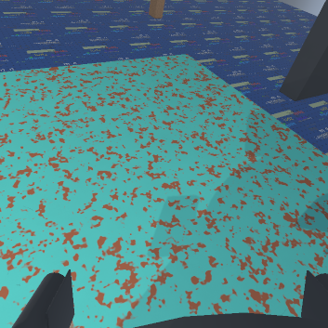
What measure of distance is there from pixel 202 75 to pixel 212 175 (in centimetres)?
21.3

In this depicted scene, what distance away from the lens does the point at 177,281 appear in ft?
0.596

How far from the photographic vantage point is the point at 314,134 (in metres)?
1.685

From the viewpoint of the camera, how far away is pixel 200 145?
0.966 ft

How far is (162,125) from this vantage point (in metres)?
0.308

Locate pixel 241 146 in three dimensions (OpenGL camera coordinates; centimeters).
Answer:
(8.4, 1.9, -30.6)

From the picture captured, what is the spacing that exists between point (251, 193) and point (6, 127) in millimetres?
240

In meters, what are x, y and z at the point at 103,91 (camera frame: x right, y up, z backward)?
(-0.075, 0.089, -0.340)

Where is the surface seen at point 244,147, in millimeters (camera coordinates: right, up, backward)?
(88, 18, -306)

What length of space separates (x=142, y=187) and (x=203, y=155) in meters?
0.081

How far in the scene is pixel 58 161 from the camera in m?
0.241

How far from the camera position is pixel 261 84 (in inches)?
81.45

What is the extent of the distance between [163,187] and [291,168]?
5.64 inches

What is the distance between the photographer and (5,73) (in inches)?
12.98

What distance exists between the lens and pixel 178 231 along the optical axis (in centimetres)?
21.0

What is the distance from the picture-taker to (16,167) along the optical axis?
0.227 meters
